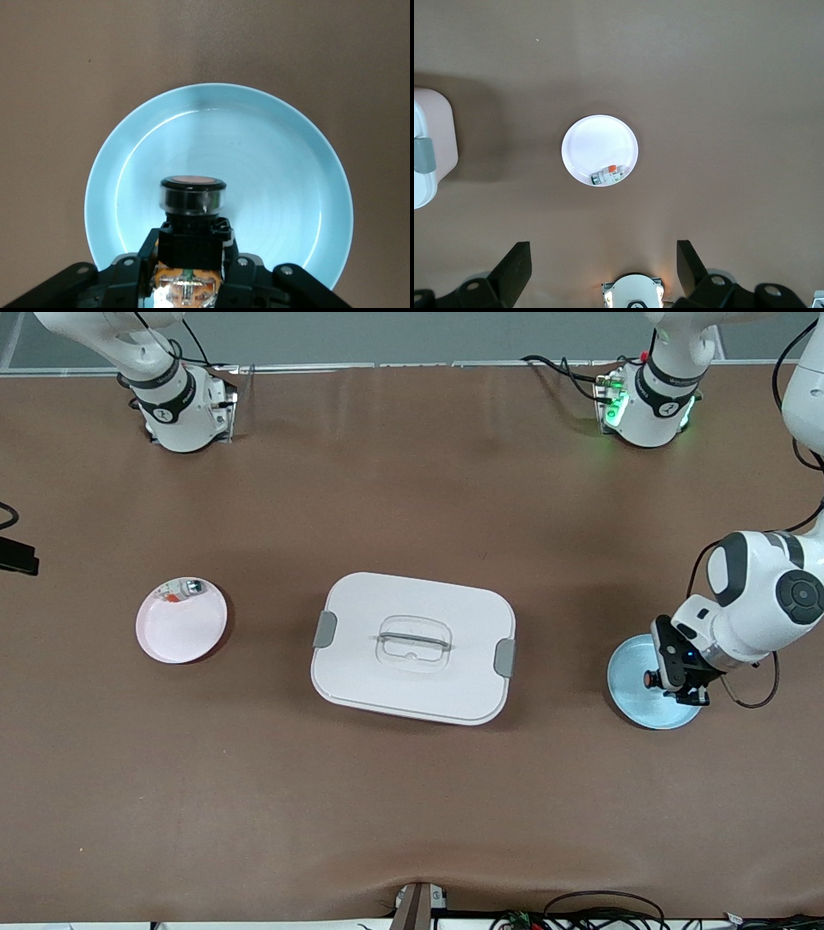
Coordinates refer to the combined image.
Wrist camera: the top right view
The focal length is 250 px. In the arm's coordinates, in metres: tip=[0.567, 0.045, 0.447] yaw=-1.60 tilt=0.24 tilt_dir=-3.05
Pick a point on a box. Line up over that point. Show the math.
Box: pixel (431, 147)
Going straight down, the gripper lands at: (608, 114)
Offset right in the image ≈ -0.320 m
Offset up in the image ≈ -0.026 m
Image right, in the arm's axes = (cos(yaw), sin(yaw)) = (cos(-1.60), sin(-1.60)) = (-0.029, -1.000)
Image up, in the arm's axes = (-sin(yaw), cos(yaw)) = (1.000, -0.029)
Move = offset right × image right + offset up × image up = -0.320 × (-0.029, -1.000) + (-0.026) × (1.000, -0.029) = (-0.017, 0.321) m
New position = tip + move = (0.567, 0.045) + (-0.017, 0.321) = (0.550, 0.366) m
Length of the move = √((-0.017)² + 0.321²) = 0.321 m
Lined up before moving (within 0.02 m)? 0.321 ≥ 0.02, so no
